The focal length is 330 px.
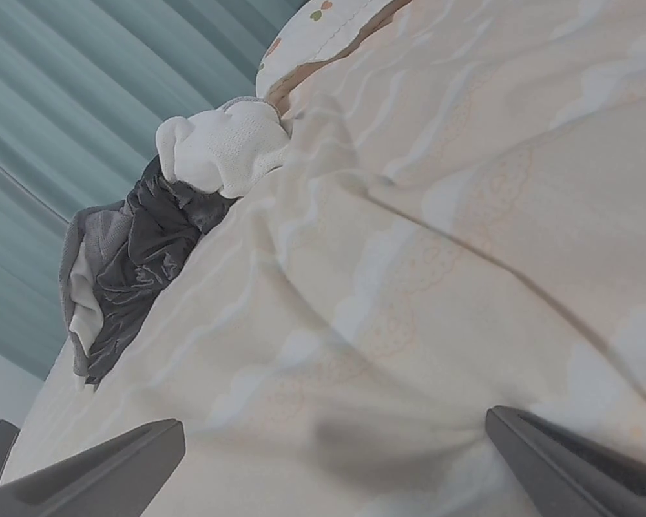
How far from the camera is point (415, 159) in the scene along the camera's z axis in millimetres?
168

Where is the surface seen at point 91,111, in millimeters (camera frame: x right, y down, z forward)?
(-1097, -692, 1312)

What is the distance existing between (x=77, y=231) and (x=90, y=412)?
233 millimetres

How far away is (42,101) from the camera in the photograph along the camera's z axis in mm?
1221

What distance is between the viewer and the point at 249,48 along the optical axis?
1.310 metres

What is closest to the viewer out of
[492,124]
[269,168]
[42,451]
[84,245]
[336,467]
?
[336,467]

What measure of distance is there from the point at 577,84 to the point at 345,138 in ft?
0.551

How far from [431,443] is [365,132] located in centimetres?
20.2

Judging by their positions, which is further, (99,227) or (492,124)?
(99,227)

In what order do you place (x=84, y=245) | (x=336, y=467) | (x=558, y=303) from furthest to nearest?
(x=84, y=245) → (x=336, y=467) → (x=558, y=303)

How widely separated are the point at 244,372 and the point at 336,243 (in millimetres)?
77

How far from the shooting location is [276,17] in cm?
125.4

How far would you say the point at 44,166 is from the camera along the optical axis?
139.6 cm

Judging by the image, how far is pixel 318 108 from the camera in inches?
12.76

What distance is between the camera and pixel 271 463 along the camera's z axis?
0.112m

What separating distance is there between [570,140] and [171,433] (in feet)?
0.497

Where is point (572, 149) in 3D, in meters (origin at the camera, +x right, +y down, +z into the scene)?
(0.079, -0.034, 0.088)

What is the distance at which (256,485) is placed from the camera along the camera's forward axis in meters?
0.110

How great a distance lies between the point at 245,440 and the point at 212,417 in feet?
0.106

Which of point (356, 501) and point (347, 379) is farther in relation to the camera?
point (347, 379)

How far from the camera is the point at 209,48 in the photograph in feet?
4.187

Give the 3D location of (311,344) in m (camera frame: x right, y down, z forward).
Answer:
(-0.005, 0.036, 0.136)

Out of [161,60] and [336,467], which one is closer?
[336,467]
